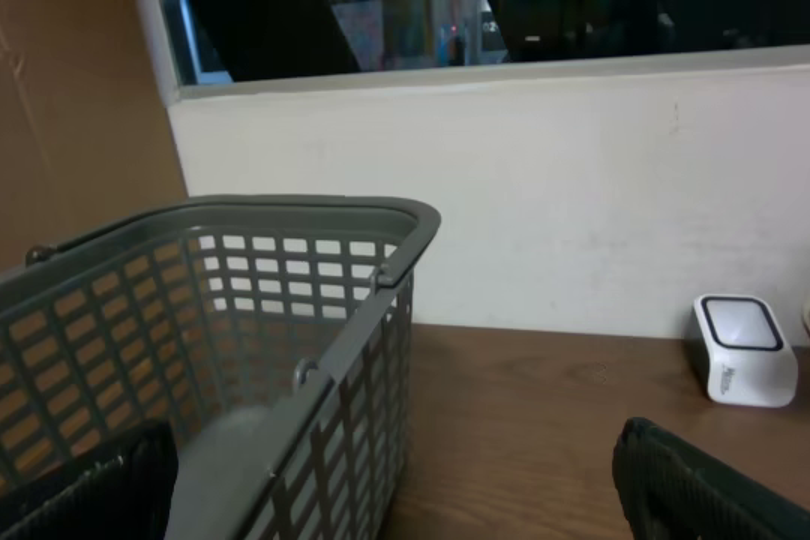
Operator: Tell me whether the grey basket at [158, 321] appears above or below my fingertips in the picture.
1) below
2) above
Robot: 2
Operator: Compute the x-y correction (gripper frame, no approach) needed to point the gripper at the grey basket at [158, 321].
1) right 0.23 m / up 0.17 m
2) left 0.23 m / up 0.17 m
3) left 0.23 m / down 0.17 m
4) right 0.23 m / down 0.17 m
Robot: 3
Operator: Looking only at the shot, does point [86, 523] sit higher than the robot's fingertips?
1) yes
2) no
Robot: 2
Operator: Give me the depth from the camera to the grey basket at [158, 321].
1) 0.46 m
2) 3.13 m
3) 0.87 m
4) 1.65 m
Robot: 1
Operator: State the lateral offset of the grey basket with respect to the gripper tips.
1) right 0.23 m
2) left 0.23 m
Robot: 2
